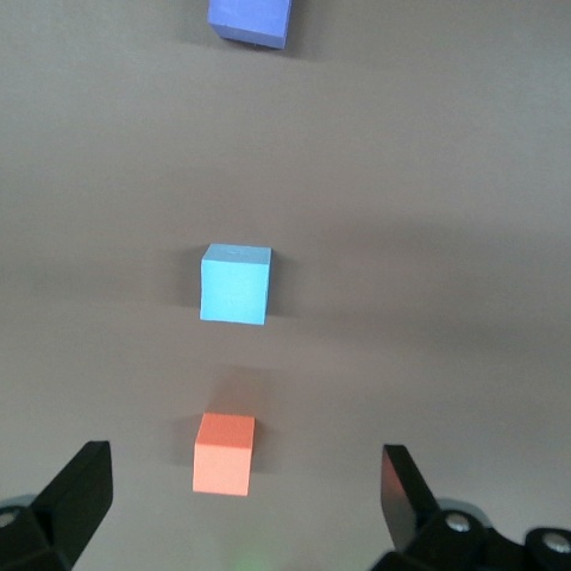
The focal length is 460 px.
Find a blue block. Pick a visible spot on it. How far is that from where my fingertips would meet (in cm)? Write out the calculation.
Where the fingertips would meet: pixel (251, 454), depth ≈ 16.4 cm
Blue block: pixel (237, 282), depth ≈ 42.1 cm
Forward = object depth - fingertip depth = 42.1 - 16.4 = 25.7 cm
Right of the fingertips ≈ -2.9 cm
Down from the fingertips ≈ -6.4 cm
Distance = √(forward² + right² + down²) = √(25.7² + (-2.9)² + (-6.4)²) = 26.6 cm
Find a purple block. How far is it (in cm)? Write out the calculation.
Pixel: (251, 20)
Edges: (209, 24), (288, 24)
Apparent size = 288 - 209 = 79 px
True size ≈ 6.2 cm
Depth = focal length × true size / apparent size = 460 × 6.2 / 79 = 36.1 cm
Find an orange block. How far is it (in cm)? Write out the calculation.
Pixel: (225, 452)
Edges: (219, 494), (226, 414)
Apparent size = √((226 - 219)² + (494 - 414)²) = 80 px
True size ≈ 8.6 cm
Depth = focal length × true size / apparent size = 460 × 8.6 / 80 = 49.5 cm
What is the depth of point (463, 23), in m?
0.41
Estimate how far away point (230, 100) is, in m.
0.43
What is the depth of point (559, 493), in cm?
57.6
